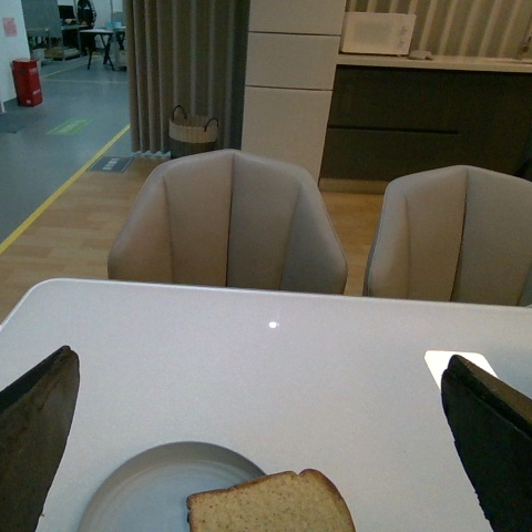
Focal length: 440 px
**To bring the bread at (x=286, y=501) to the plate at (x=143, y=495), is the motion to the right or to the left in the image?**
Left

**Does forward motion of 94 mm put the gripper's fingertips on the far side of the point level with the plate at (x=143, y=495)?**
Nope

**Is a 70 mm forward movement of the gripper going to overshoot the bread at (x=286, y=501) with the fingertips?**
Nope

